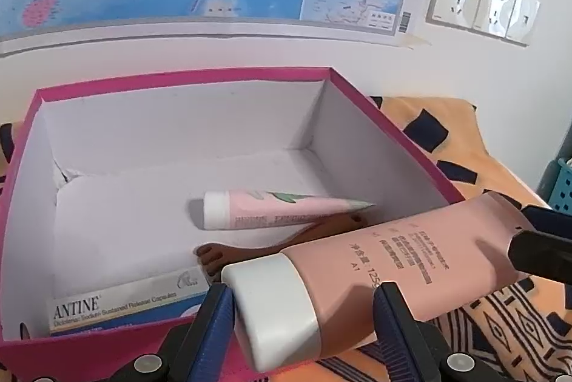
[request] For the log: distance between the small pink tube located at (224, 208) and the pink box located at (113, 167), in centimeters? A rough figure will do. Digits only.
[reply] 14
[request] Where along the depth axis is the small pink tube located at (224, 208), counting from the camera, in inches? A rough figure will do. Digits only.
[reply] 12
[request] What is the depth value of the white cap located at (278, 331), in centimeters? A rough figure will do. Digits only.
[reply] 11
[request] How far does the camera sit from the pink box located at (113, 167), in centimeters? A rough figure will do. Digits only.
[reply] 34
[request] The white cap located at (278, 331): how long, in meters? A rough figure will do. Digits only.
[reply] 0.04
